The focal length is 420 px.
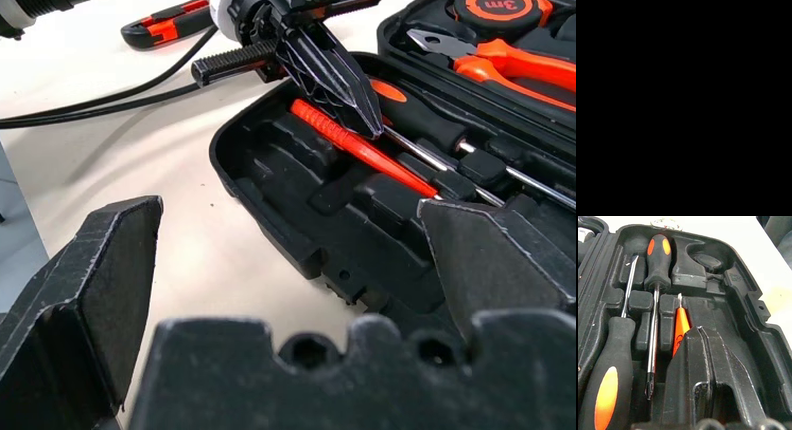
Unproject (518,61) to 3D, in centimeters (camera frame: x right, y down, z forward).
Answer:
(14.1, -9.5, 26.3)

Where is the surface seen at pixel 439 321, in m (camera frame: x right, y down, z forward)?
(0.063, 0.045, 0.182)

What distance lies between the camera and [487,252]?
0.257 feet

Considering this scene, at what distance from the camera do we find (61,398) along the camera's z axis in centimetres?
5.9

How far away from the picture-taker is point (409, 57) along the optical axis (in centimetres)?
27.3

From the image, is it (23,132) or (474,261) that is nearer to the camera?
(474,261)

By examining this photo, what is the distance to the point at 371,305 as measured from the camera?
0.625 ft

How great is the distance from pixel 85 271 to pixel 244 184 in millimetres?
174

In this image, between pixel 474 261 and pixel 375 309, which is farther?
pixel 375 309

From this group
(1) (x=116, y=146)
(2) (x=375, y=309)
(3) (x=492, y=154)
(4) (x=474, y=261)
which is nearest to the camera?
(4) (x=474, y=261)

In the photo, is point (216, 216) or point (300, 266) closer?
point (300, 266)

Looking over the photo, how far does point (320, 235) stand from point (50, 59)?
321 mm

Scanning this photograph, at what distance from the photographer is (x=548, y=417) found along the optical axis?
44 mm

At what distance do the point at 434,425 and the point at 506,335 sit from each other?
0.016 meters

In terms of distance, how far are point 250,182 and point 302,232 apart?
0.150 feet

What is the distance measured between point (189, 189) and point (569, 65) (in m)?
0.237

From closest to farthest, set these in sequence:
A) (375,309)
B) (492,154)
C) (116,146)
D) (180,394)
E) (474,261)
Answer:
(180,394)
(474,261)
(375,309)
(492,154)
(116,146)

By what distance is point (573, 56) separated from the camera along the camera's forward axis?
0.862 feet

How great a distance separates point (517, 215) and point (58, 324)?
0.077m

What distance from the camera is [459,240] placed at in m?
0.088

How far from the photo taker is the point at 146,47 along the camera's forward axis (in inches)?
14.21

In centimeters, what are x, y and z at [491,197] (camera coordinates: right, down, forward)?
(10.1, -0.9, 21.6)

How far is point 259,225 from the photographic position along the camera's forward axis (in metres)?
0.224
